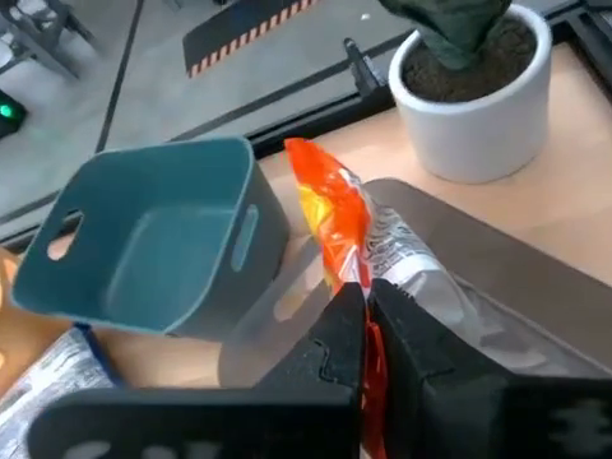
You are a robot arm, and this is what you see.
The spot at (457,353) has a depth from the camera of 6.6 cm.
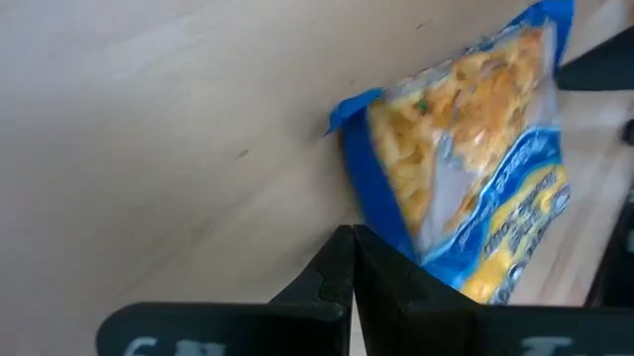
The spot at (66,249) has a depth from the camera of 6.8 cm.
